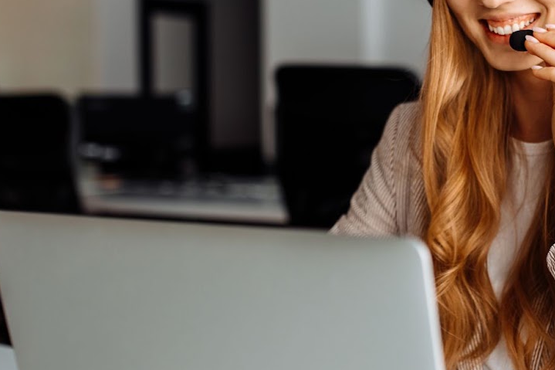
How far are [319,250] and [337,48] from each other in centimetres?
658

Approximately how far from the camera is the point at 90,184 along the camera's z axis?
16.0 ft

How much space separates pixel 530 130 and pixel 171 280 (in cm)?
69

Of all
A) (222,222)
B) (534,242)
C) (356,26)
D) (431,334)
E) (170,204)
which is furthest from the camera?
(356,26)

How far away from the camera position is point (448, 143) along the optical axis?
1.20 metres

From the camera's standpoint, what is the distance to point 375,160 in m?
1.34

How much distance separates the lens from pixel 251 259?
589 mm

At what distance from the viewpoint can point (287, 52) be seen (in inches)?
288

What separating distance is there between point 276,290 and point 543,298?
578 mm

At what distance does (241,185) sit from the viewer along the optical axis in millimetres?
4547

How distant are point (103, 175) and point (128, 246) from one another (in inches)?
193

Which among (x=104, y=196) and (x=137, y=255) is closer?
(x=137, y=255)

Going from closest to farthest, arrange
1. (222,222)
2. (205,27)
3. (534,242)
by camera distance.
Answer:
(222,222)
(534,242)
(205,27)

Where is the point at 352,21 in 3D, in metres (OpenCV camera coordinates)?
(0.50, -1.09, 6.95)

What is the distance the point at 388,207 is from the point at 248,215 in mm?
2402

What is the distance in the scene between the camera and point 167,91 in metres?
9.48

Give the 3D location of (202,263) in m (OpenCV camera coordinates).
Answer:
(-0.04, 0.04, 0.61)

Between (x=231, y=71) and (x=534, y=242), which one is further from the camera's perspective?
(x=231, y=71)

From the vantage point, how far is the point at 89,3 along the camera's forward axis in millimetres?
8762

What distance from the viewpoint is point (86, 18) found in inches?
348

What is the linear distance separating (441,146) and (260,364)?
66 centimetres

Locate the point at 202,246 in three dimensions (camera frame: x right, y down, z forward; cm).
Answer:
(-4, 4, 61)

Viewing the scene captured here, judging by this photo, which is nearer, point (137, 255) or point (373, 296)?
point (373, 296)
